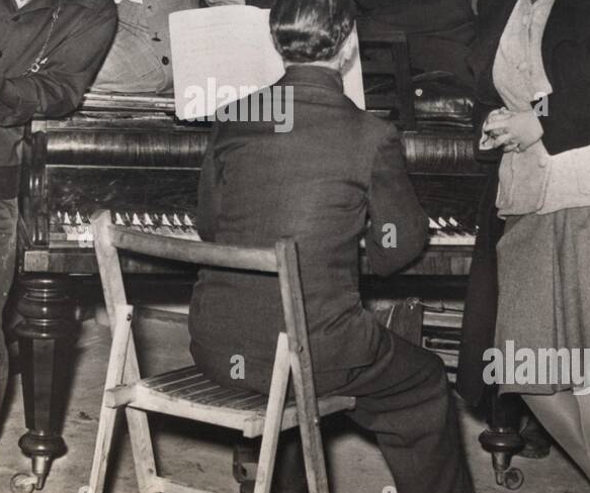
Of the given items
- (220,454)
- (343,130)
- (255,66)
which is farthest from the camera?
(220,454)

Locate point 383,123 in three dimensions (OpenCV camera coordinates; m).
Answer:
(0.23, -0.32, 3.42)

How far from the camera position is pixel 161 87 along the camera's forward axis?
15.1 ft

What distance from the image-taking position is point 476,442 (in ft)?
16.2

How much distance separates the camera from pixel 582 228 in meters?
3.77

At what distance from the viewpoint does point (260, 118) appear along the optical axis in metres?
3.38

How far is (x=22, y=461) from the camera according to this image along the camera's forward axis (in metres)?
4.50

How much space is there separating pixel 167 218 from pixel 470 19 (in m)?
1.65

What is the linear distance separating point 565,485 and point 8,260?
6.50 feet

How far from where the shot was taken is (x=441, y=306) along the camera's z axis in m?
4.97

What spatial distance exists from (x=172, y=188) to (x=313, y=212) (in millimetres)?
813

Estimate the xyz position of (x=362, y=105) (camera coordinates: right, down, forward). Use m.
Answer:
(0.21, -0.43, 4.03)

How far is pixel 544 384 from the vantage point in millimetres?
3807

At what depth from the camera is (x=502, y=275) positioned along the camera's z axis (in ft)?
12.9

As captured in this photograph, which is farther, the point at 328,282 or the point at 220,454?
the point at 220,454

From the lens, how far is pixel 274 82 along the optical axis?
357 cm

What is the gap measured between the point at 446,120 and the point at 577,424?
0.99m

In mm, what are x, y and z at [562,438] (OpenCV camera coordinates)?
(780, 561, 3960)

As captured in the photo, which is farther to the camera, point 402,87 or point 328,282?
point 402,87

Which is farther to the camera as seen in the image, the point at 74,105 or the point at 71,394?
the point at 71,394

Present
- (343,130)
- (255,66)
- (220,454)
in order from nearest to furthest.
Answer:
1. (343,130)
2. (255,66)
3. (220,454)

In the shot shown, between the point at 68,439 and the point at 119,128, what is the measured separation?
1.36 meters

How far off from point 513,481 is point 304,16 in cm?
189
